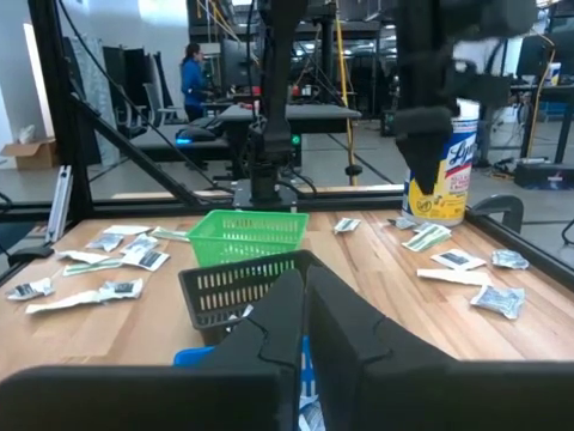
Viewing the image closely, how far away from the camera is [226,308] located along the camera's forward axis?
43.2 centimetres

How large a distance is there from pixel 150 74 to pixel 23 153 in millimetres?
1515

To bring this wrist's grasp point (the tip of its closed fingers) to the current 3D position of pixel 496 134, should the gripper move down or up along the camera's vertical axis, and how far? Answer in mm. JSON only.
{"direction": "up", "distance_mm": 769}

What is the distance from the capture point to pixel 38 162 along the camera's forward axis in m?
3.833

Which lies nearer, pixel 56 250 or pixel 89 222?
pixel 56 250

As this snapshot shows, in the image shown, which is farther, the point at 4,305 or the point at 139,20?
the point at 139,20

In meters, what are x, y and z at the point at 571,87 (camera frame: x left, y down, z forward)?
(-2.120, -0.952, 2.965)

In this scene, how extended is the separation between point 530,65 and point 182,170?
10.053 feet

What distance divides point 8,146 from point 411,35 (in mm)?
4439

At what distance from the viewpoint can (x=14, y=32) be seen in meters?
3.691

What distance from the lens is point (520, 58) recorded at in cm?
303.4

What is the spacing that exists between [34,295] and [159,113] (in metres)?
3.450

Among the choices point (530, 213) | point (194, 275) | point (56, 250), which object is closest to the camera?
point (194, 275)

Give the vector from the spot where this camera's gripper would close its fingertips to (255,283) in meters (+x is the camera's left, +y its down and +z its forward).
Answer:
(0.043, 0.060, 0.343)

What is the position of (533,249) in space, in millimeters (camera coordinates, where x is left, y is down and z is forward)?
(-346, 48, 554)

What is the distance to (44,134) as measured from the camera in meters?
4.131

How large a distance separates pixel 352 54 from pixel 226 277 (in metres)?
3.850

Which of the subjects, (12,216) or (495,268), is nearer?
(495,268)

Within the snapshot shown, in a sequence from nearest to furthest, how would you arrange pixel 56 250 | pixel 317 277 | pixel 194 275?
pixel 317 277, pixel 194 275, pixel 56 250

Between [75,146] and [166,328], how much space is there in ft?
1.552

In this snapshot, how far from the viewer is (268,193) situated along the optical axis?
0.759 metres

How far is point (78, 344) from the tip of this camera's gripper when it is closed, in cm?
37.1

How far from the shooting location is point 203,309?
1.391 ft

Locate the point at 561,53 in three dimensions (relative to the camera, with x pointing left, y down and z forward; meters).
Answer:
(-2.017, -1.192, 2.917)

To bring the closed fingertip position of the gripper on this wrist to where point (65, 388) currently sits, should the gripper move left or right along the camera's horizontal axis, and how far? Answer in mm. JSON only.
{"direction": "left", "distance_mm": 26}

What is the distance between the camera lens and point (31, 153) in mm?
3785

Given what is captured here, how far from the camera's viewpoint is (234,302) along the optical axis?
442 millimetres
